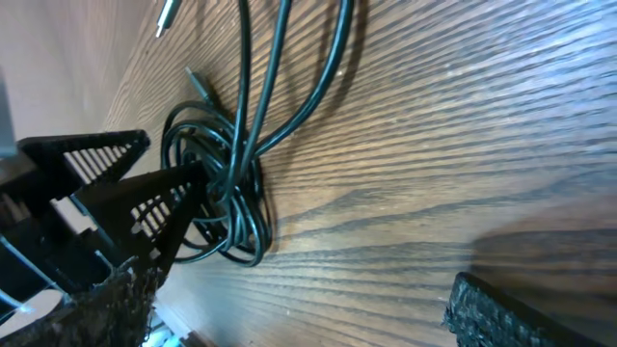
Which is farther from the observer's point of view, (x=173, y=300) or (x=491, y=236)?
(x=173, y=300)

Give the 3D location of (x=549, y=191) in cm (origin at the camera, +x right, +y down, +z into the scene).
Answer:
(6.3, 0.5, 7.9)

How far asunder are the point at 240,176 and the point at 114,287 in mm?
92

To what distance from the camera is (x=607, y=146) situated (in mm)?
69

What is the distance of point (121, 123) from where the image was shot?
0.455m

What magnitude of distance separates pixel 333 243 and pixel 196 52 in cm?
15.5

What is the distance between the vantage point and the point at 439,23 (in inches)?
3.51

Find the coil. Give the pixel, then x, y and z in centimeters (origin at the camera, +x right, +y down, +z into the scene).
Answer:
(236, 183), at (-3.7, 0.6, 17.0)

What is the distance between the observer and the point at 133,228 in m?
0.157

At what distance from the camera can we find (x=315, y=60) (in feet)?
0.424

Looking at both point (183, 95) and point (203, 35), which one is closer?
point (203, 35)

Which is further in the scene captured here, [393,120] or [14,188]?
[14,188]

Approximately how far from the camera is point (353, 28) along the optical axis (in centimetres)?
11.1

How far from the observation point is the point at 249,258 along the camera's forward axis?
0.230 metres

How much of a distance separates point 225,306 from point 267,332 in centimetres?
8.4

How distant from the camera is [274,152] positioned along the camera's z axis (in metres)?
0.171

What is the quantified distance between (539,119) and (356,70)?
0.060m

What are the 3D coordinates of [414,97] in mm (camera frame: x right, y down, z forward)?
(35, -24, 101)
